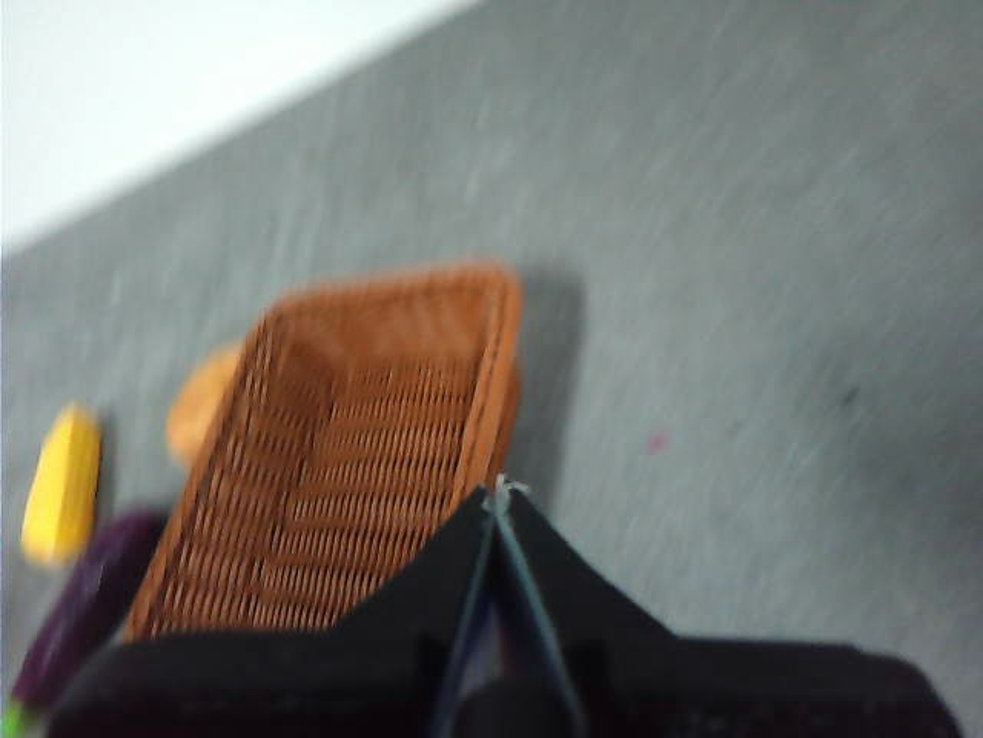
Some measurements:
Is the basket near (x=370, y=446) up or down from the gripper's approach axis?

down

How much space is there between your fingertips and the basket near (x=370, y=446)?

27.8cm

